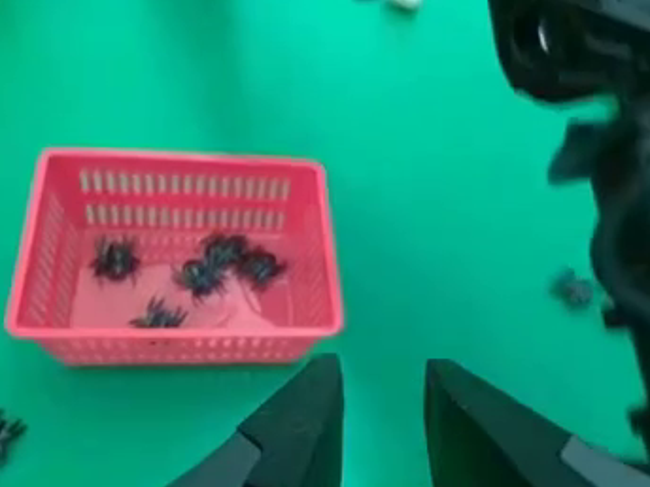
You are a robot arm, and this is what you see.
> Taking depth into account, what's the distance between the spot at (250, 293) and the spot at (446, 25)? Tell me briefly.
~0.355 m
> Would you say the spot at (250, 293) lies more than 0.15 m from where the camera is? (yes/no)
yes
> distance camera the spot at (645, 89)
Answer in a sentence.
The camera is 0.212 m from the spot at (645, 89).
